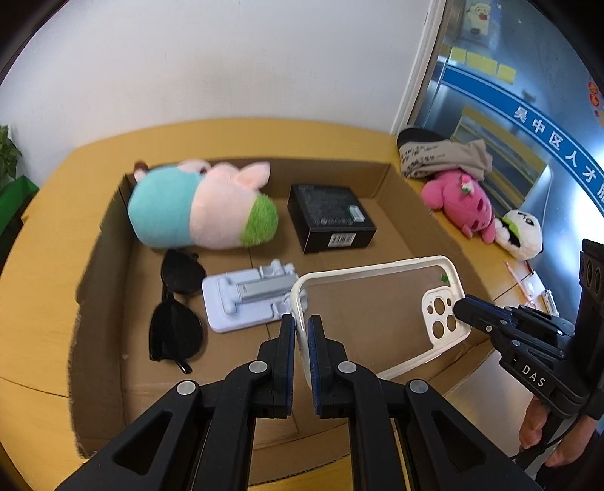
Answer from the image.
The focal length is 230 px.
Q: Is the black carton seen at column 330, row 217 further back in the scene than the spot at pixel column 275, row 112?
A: No
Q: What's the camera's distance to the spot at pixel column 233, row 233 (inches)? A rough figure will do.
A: The spot at pixel column 233, row 233 sits about 10 in away.
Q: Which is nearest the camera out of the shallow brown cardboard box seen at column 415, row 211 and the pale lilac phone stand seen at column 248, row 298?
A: The pale lilac phone stand is in front.
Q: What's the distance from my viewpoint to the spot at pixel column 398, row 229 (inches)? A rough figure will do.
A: 15 in.
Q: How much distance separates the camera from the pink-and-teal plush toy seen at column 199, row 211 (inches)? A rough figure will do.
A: Roughly 9 in.
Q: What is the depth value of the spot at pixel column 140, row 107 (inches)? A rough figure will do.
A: 20 in.
